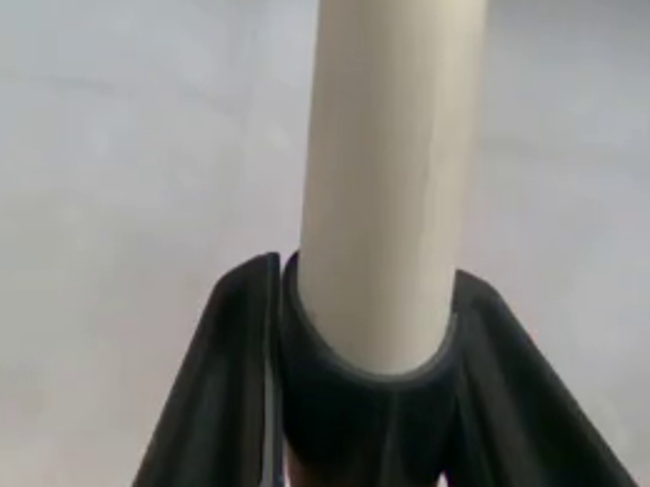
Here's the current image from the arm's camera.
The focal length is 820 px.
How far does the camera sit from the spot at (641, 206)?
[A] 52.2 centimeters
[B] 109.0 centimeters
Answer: [A] 52.2 centimeters
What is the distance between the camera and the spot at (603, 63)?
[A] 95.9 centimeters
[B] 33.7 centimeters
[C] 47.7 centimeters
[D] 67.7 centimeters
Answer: [C] 47.7 centimeters
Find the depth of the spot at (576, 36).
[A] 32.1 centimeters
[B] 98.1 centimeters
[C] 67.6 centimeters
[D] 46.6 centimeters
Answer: [D] 46.6 centimeters
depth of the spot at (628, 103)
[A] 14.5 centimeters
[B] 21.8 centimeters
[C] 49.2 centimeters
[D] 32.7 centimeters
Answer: [C] 49.2 centimeters
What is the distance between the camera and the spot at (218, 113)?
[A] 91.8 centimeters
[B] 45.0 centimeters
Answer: [B] 45.0 centimeters
